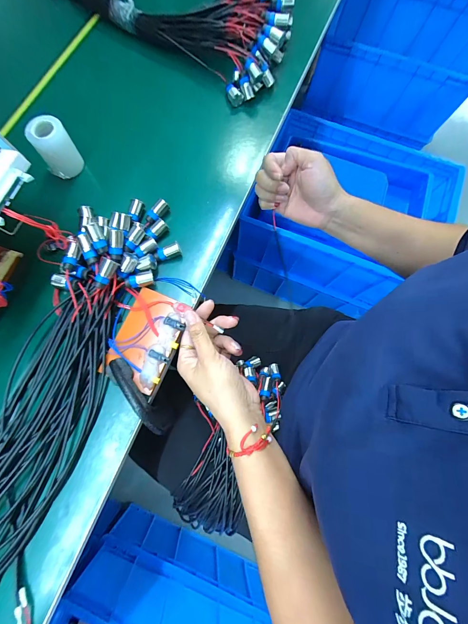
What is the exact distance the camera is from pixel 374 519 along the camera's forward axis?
0.18 meters

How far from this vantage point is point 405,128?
108.1cm

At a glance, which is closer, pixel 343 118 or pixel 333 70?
pixel 333 70

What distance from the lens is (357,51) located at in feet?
2.94

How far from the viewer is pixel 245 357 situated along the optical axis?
19.91 inches

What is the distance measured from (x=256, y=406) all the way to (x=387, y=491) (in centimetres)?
14.7

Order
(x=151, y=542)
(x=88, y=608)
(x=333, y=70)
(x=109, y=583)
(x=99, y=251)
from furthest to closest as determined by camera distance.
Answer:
(x=333, y=70), (x=151, y=542), (x=109, y=583), (x=88, y=608), (x=99, y=251)

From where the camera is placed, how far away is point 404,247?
391 millimetres

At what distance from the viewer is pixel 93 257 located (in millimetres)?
325

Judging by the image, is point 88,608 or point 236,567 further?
point 236,567

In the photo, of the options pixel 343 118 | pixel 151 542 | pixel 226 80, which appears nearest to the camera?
pixel 226 80

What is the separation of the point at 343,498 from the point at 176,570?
0.77 meters

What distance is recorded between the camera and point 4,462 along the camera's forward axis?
28.9 centimetres

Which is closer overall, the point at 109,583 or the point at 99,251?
the point at 99,251

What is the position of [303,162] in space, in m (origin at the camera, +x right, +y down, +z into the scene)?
(0.086, -0.188, 0.355)

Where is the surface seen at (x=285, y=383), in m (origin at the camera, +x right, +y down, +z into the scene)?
(0.083, 0.117, 0.474)

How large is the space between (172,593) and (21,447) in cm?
63.0

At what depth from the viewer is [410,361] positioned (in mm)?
222

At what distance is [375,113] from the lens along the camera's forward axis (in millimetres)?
1100

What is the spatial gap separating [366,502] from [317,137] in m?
0.92

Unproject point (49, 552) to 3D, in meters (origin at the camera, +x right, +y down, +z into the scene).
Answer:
(-0.195, 0.253, 0.289)

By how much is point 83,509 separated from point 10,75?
90.7 cm

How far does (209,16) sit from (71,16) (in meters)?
0.30
